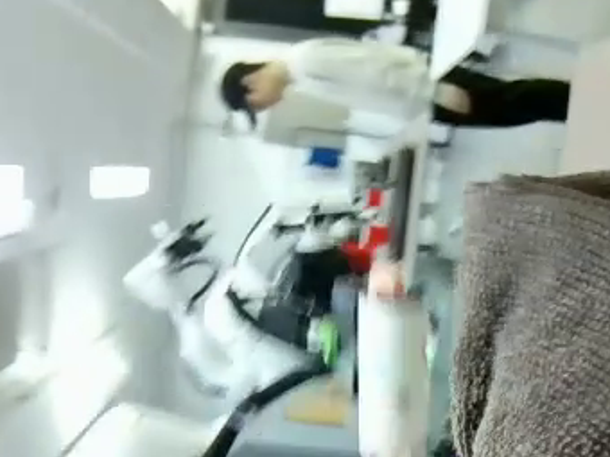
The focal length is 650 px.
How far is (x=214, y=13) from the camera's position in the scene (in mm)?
6066

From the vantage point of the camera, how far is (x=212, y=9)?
6.055 m

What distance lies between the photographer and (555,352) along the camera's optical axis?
0.386ft

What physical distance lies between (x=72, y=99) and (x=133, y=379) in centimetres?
234.8

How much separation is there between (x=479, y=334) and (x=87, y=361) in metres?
4.067

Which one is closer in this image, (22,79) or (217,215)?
(22,79)

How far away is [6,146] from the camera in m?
2.743

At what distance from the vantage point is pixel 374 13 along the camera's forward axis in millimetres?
4531

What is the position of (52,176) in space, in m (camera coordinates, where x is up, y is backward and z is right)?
(0.297, -3.288, -1.327)

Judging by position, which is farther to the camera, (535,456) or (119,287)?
(119,287)

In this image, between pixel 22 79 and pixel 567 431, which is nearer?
pixel 567 431

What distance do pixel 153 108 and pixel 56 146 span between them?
5.654 feet

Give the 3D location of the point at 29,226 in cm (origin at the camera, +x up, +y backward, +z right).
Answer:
(3.7, -304.7, -135.7)

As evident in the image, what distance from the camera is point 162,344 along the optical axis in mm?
5668

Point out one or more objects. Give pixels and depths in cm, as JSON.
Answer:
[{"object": "cloth", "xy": [592, 348], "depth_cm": 11.3}]

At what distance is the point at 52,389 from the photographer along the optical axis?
3372 millimetres

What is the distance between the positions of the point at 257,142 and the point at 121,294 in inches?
75.29

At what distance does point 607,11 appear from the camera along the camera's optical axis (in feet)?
7.667
